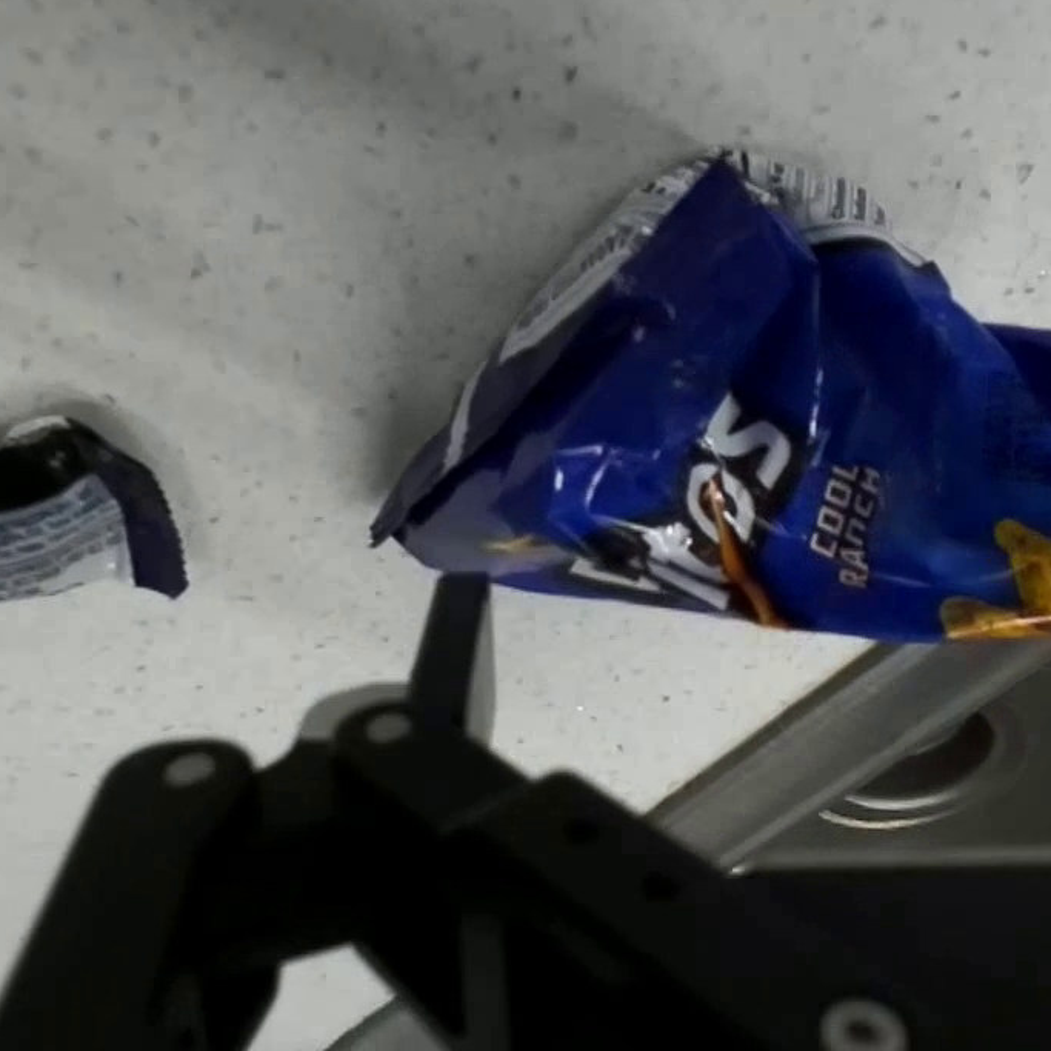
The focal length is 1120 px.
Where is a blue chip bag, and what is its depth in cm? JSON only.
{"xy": [753, 440], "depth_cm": 19.2}
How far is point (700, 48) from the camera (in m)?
0.185
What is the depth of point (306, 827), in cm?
10.6
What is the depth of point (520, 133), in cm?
19.4
